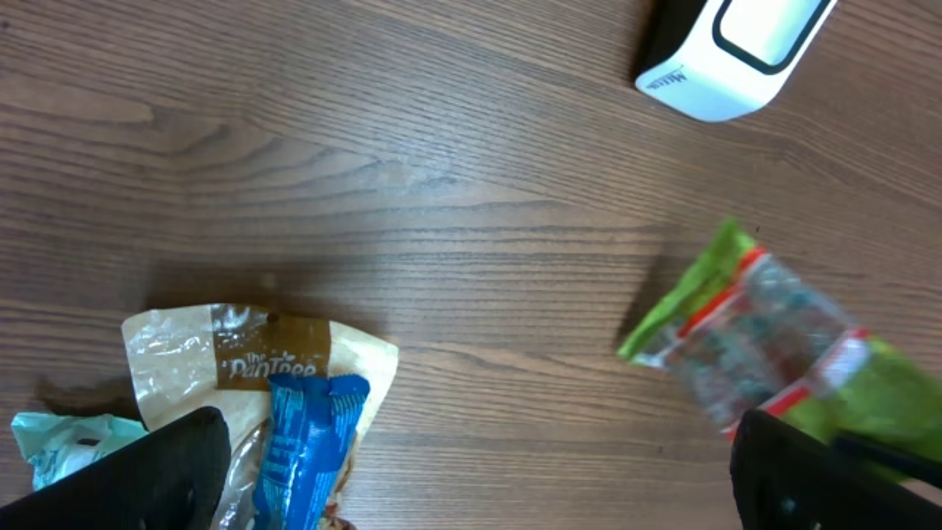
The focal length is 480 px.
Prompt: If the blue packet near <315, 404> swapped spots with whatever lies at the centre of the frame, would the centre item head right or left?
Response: Left

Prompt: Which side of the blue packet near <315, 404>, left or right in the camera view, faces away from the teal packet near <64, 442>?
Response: Right

